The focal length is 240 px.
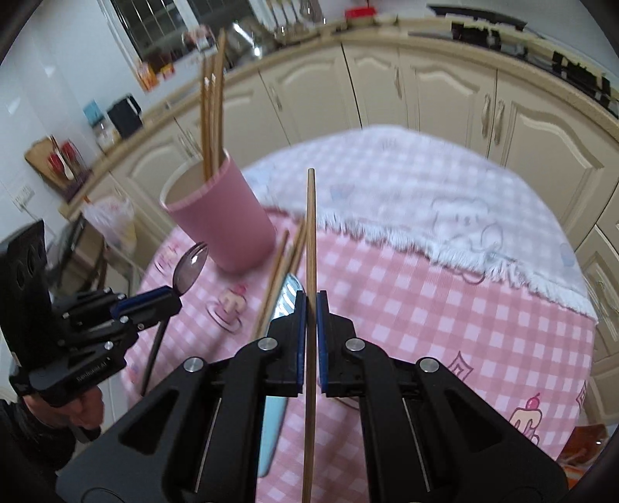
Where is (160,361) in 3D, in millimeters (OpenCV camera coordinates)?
(-177, 144, 210)

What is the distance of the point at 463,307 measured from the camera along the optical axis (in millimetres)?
163

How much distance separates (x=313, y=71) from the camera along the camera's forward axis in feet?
3.112

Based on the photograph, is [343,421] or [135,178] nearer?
[343,421]

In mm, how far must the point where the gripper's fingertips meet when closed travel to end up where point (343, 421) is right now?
104

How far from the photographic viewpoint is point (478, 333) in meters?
0.146

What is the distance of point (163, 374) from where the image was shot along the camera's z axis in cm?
19.9

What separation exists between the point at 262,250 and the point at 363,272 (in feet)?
0.351

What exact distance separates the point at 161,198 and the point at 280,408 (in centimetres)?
21.7

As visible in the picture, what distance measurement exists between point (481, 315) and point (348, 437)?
0.142 m

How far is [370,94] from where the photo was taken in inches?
38.85

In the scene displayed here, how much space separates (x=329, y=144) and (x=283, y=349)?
13.01 inches

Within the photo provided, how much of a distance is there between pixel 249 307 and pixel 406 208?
0.622 ft

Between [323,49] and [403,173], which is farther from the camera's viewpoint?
[323,49]

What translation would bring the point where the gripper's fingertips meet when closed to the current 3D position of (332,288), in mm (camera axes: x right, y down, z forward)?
(18, 9, 84)

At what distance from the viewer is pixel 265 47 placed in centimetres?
90.2

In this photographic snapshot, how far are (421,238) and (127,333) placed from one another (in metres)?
0.252

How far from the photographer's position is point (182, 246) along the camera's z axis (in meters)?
0.319

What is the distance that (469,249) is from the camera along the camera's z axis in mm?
185

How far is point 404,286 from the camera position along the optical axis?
0.633 feet

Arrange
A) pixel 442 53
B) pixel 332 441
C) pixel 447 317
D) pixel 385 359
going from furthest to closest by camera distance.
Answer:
pixel 442 53
pixel 447 317
pixel 332 441
pixel 385 359

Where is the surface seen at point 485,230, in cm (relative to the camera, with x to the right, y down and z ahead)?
(17.1, -0.7, 19.1)

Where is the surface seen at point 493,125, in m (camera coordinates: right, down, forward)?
(0.519, -0.322, 0.475)

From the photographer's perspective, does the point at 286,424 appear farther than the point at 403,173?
No

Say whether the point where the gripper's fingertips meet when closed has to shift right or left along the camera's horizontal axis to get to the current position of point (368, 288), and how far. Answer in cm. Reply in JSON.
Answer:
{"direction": "right", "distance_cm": 4.8}

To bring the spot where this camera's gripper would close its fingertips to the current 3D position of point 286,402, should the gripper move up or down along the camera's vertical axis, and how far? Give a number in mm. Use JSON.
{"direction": "down", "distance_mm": 95}

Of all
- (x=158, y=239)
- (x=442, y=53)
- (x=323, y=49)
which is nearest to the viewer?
(x=442, y=53)
